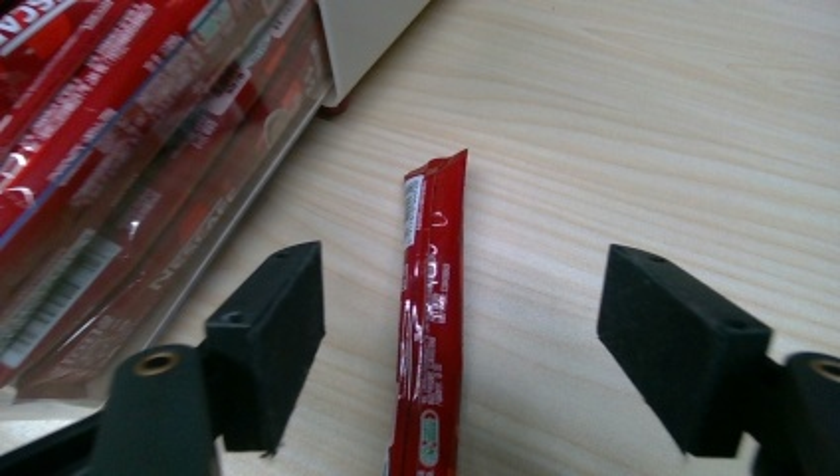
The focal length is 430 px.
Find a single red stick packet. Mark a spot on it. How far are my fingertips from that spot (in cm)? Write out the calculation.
Where the fingertips would meet: pixel (453, 262), depth ≈ 11.2 cm
Single red stick packet: pixel (430, 318), depth ≈ 13.2 cm
Forward = object depth - fingertip depth = 13.2 - 11.2 = 2.0 cm
Right of the fingertips ≈ -0.5 cm
Down from the fingertips ≈ 1.8 cm
Total distance = √(forward² + right² + down²) = √(2.0² + (-0.5)² + 1.8²) = 2.7 cm
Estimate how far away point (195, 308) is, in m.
0.146
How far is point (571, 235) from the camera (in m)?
0.162
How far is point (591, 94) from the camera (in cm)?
20.1
